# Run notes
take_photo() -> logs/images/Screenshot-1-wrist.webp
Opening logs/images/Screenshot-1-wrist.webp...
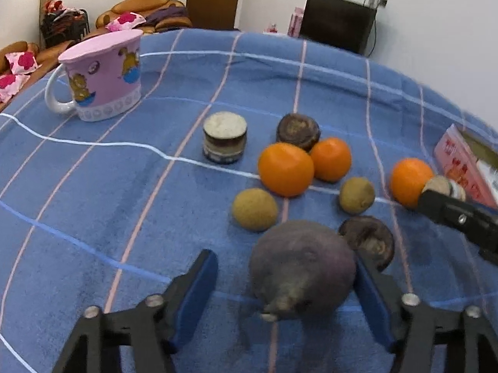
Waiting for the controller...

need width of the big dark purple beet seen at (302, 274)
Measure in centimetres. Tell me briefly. Maybe 4.6 cm.
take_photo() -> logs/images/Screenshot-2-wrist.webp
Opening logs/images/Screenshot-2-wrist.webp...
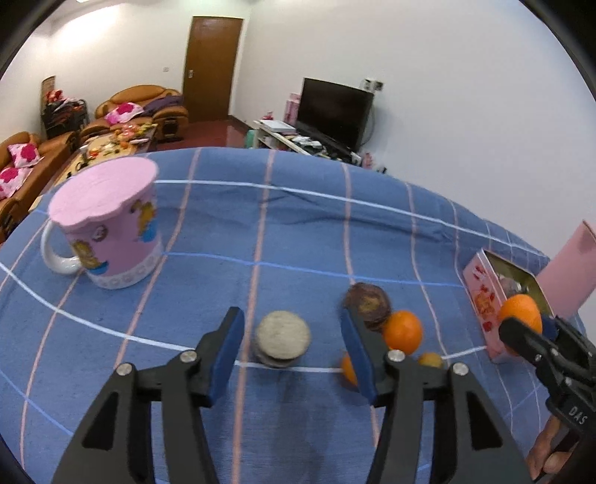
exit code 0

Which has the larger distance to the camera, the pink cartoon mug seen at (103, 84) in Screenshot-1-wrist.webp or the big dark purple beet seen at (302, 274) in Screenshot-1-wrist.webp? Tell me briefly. The pink cartoon mug is the more distant one.
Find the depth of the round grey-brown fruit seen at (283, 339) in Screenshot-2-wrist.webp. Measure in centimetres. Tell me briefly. 12.9 cm.
